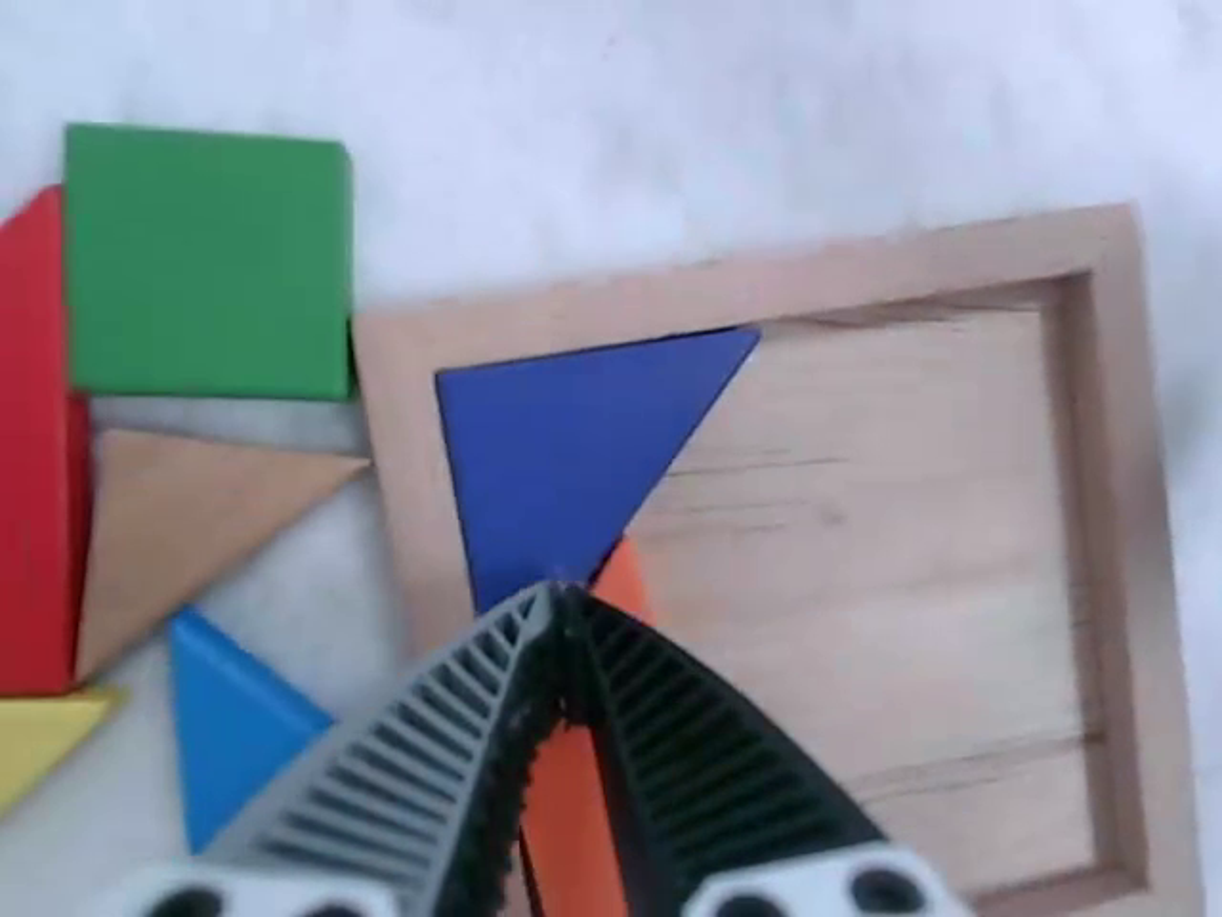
Which direction, right or left, would a camera pan that heads away from the green square? Return JSON. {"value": "right"}
Putting the green square and the large blue triangle at pixel x=562, y=440 in a lunchbox without changing their sideways order in the image, on which side does the large blue triangle at pixel x=562, y=440 end up: left or right? Return JSON. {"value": "right"}
Which half of the photo would you search to find the tan triangle at pixel x=184, y=507, right or left? Return JSON. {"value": "left"}
Along the camera's left-right direction, which way would the large blue triangle at pixel x=562, y=440 have to move to get closer to the tan triangle at pixel x=184, y=507: right or left? Return JSON. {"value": "left"}
If the photo were rotated a quarter turn clockwise, would the square wooden tray at pixel x=905, y=533 end up nearer the top or bottom? Return JSON. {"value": "bottom"}
If detections are sorted by top-left-origin y in ascending order, which comes first, the large blue triangle at pixel x=562, y=440 or the green square? Return JSON. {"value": "the green square"}
